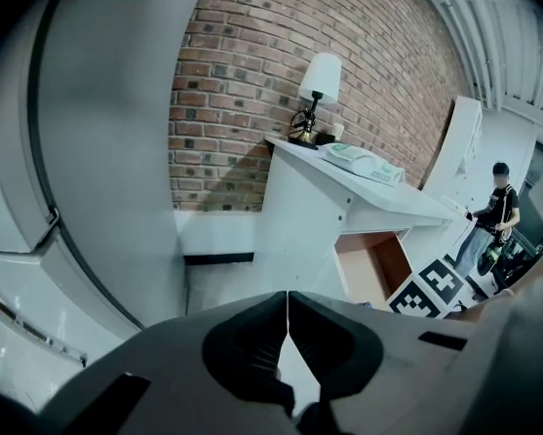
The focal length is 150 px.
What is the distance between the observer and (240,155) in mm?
651

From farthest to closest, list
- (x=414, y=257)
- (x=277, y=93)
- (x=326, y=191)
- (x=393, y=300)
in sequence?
(x=414, y=257)
(x=277, y=93)
(x=326, y=191)
(x=393, y=300)

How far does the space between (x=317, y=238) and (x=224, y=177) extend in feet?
1.826

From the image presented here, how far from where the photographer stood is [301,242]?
0.370m

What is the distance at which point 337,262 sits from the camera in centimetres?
26.4

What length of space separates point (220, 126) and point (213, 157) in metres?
0.139

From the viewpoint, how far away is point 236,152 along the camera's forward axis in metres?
0.638

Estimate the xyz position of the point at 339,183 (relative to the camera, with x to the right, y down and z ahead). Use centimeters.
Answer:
(11.8, -6.0, 23.8)

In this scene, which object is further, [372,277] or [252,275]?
[252,275]

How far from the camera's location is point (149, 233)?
37.2cm

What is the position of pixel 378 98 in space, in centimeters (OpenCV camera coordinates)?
(62.5, -72.9, 60.7)

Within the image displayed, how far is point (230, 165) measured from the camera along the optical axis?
26.09 inches

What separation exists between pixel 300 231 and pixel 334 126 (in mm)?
576

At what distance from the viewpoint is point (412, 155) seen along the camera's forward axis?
3.086 ft

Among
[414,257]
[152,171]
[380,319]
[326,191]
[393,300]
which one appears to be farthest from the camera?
[414,257]

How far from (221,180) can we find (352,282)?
0.682 meters

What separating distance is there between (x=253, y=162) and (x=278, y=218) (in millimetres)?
326

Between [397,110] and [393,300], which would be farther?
[397,110]

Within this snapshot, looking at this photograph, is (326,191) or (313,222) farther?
(313,222)

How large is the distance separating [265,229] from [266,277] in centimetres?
23.3

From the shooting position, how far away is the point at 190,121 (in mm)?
508

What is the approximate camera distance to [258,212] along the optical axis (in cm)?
85.4

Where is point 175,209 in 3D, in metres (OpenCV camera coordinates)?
(-0.493, -0.043, 0.700)
